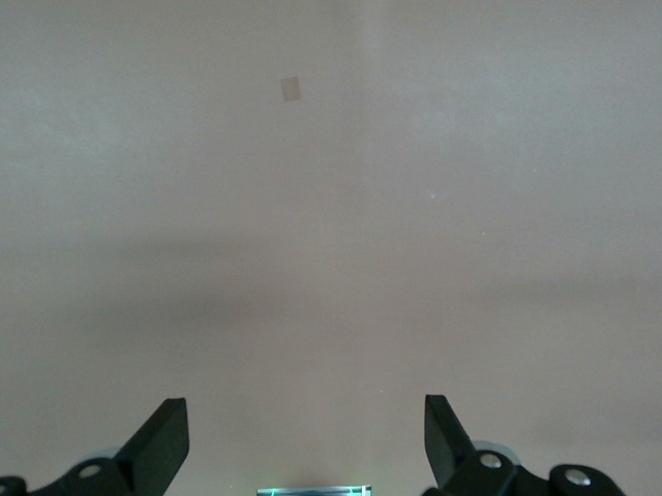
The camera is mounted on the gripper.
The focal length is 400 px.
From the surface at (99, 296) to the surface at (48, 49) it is 34.3 centimeters.
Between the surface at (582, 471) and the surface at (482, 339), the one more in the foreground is the surface at (582, 471).
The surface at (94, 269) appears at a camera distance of 59.3 centimeters.
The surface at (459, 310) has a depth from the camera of 61.7 centimeters.
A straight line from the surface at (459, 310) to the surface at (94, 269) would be 55.5 centimeters long.
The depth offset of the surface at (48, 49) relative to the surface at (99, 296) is -8.2 centimeters.
